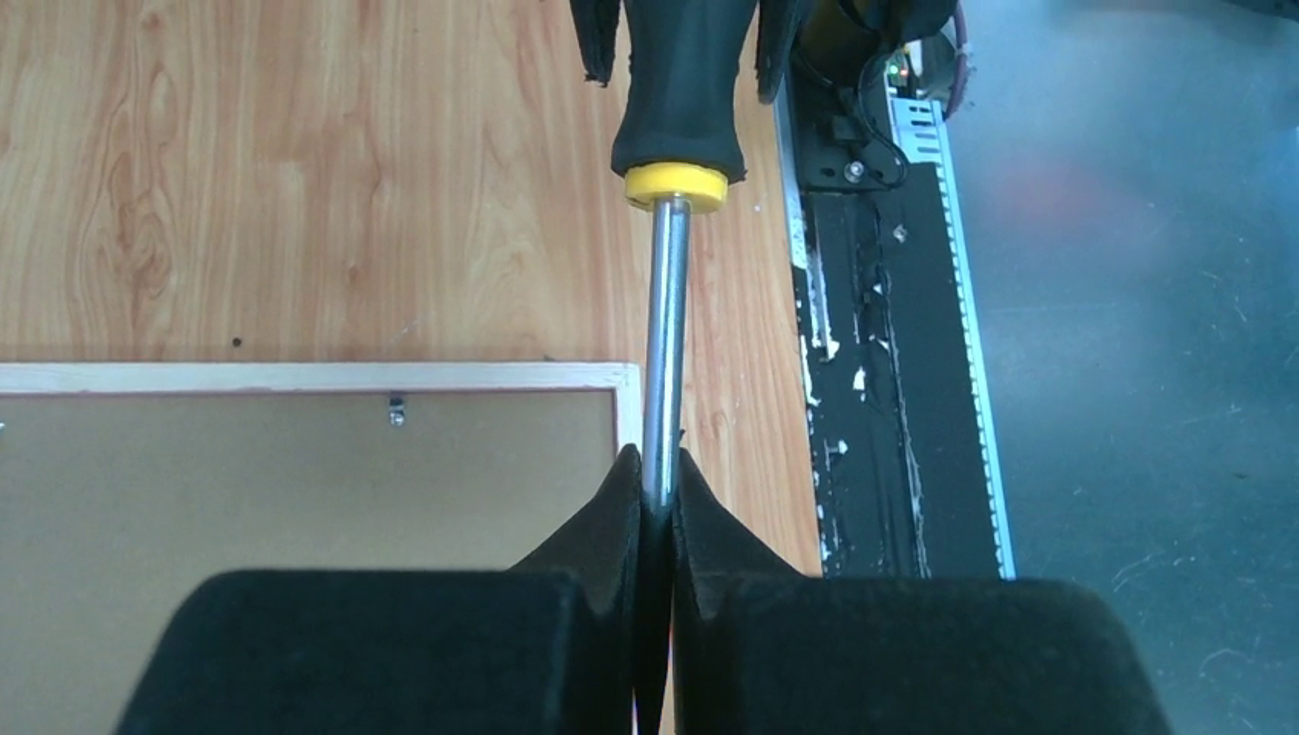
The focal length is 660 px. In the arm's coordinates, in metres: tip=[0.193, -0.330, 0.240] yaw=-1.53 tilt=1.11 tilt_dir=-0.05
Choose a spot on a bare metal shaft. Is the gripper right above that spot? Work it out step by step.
Bare metal shaft: at (664, 337)
Spot straight below the gripper: (587, 497)
Gap right in the image ~ -0.007 m, ignoring height (the point only appears right of the landing spot because of the viewpoint)
Gap up in the image ~ 0.014 m
Image right, in the arm's axes = (cos(yaw), sin(yaw)) = (cos(-1.53), sin(-1.53)) = (0.041, -0.999)
Image up, in the arm's axes = (-sin(yaw), cos(yaw)) = (0.999, 0.041)
Move = gap right * image right + gap up * image up = -0.007 * (0.041, -0.999) + 0.014 * (0.999, 0.041) = (0.014, 0.008) m
Goal = tip + move = (0.193, -0.330) + (0.014, 0.008) = (0.207, -0.322) m
Distance to move = sqrt(0.014**2 + 0.008**2) = 0.016 m
Lined up (within 0.02 m)? 0.016 < 0.02, so yes
